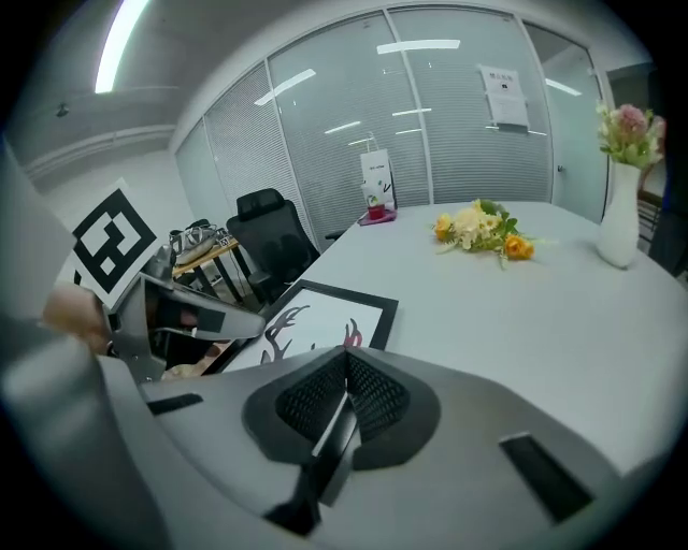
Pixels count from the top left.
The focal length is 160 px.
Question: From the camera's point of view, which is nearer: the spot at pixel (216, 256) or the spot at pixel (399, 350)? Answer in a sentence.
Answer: The spot at pixel (399, 350) is nearer.

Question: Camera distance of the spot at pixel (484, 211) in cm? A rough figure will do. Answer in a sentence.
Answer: I'd say 27 centimetres.

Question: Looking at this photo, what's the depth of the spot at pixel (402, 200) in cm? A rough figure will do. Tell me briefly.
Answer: 115 centimetres, roughly.

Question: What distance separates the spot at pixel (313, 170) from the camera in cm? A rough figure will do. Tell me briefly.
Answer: Maybe 123 centimetres.

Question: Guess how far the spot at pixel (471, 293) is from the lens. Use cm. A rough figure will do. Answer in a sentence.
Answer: It's roughly 18 centimetres from the lens.

